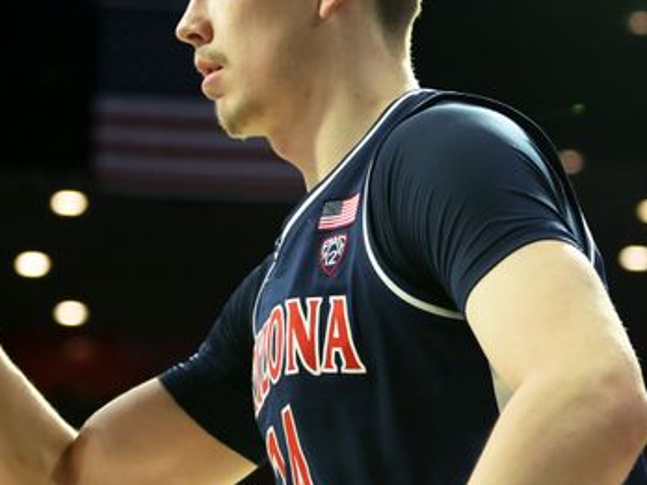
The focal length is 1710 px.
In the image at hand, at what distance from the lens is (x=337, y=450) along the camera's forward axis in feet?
6.76

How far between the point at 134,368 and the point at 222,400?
11149 millimetres

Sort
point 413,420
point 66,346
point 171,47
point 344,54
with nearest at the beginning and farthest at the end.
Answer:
1. point 413,420
2. point 344,54
3. point 171,47
4. point 66,346

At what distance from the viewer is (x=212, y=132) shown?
10.9 metres

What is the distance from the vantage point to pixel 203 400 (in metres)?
2.70

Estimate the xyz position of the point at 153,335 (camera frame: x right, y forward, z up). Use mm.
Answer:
(-1372, 13759, -750)

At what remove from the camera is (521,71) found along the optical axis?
11288 millimetres

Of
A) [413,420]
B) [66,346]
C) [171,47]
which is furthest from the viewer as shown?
[66,346]

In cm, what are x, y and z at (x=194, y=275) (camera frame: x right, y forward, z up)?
(-98, 1301, -25)

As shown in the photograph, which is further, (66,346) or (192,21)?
(66,346)

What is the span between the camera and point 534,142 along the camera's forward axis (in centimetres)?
200

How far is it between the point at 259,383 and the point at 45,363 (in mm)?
11454

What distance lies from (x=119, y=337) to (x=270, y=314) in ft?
38.0

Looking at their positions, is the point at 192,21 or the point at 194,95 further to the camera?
the point at 194,95

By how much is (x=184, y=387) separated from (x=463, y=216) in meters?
0.99

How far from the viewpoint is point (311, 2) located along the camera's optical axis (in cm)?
242

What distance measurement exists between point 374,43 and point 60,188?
9.08 metres

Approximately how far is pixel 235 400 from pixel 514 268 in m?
1.03

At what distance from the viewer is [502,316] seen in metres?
1.73

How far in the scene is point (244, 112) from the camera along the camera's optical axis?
2427 millimetres

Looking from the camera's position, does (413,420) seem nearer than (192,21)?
Yes

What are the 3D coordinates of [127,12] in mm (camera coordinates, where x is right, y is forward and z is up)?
(-1237, 10771, 1455)

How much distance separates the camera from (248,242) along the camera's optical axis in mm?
12617
